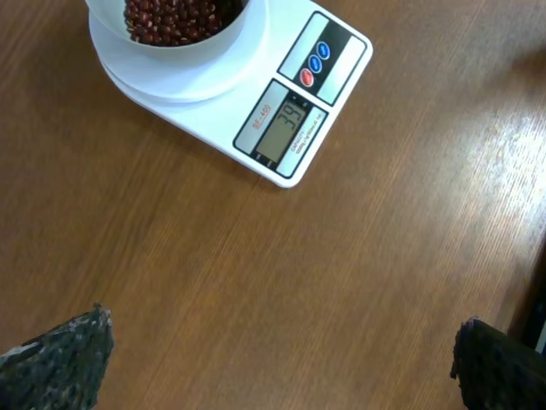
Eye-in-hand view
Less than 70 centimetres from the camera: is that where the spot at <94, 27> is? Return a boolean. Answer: true
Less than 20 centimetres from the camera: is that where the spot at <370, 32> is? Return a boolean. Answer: false
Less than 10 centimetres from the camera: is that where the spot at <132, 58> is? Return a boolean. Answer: false
